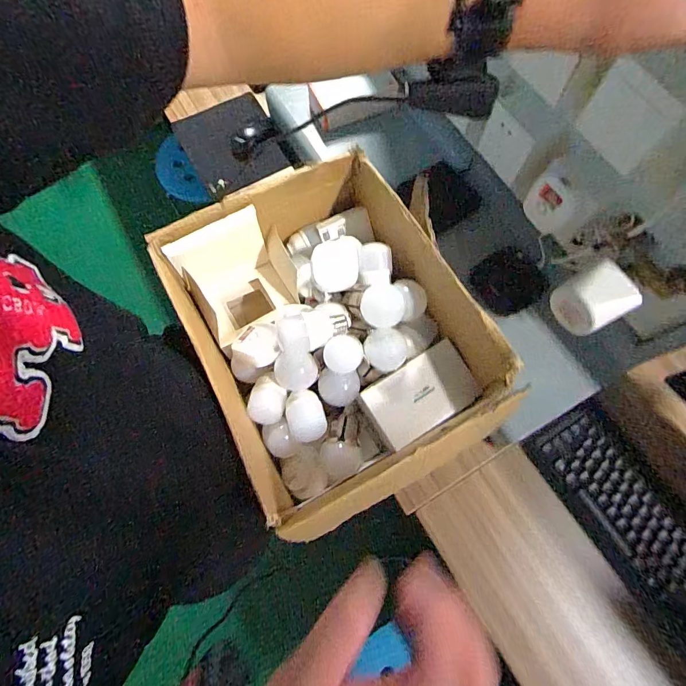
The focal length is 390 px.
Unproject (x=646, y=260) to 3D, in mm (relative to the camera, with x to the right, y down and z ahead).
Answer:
(389, -106, 506)

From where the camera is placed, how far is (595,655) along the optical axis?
545 millimetres

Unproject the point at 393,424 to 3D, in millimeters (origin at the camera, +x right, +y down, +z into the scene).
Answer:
(69, 110, 533)

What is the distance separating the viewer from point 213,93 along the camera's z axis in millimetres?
917

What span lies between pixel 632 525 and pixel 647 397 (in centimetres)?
20.0

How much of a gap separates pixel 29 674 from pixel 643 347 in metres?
0.732

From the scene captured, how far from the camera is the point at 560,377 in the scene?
2.007 feet

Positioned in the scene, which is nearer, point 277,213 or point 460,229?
point 277,213

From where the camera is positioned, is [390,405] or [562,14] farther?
[390,405]

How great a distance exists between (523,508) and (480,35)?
0.603 meters

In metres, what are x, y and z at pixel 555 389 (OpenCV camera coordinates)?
(0.326, 0.072, 0.604)

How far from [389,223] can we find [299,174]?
140 millimetres

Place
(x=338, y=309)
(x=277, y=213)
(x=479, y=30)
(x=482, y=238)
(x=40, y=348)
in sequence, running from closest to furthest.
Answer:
(x=40, y=348) → (x=479, y=30) → (x=338, y=309) → (x=277, y=213) → (x=482, y=238)

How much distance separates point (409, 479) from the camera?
0.533m

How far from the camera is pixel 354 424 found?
0.565m

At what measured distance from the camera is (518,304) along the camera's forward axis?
2.089 feet

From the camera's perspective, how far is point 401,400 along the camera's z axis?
538mm

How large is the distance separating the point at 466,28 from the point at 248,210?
340mm

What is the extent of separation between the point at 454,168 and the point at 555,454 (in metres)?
0.518

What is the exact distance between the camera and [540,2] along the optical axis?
0.266m

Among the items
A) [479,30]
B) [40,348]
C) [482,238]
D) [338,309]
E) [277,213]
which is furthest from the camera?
[482,238]

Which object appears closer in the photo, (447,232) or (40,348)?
(40,348)

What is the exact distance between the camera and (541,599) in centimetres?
56.1
